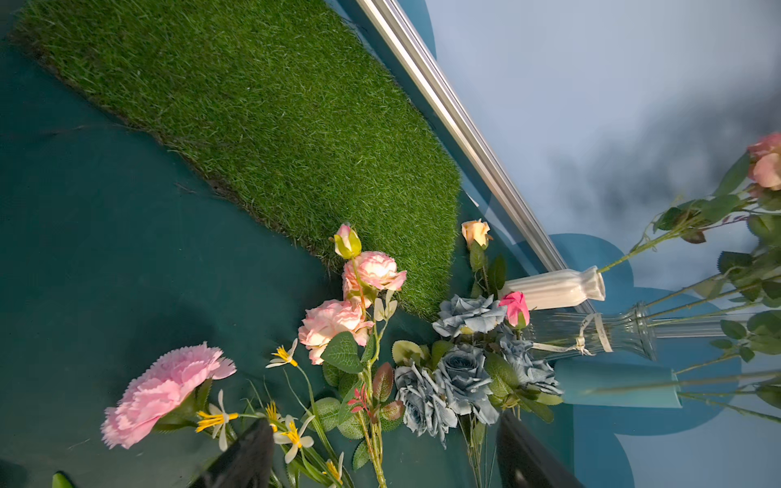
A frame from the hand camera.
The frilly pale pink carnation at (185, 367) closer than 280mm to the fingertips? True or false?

true

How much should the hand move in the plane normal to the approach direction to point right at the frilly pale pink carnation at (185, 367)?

Move 134mm left and 52mm down.

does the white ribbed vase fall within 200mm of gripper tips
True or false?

false

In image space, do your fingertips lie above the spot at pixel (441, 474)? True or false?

True.

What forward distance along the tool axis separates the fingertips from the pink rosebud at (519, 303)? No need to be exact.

285mm.

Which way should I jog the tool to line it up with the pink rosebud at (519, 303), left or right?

Going by the photo, right.

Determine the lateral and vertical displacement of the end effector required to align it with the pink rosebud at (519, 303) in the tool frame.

The gripper should go 206mm right and 154mm down.

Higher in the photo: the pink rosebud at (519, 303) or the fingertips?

In the photo, the pink rosebud at (519, 303) appears higher than the fingertips.

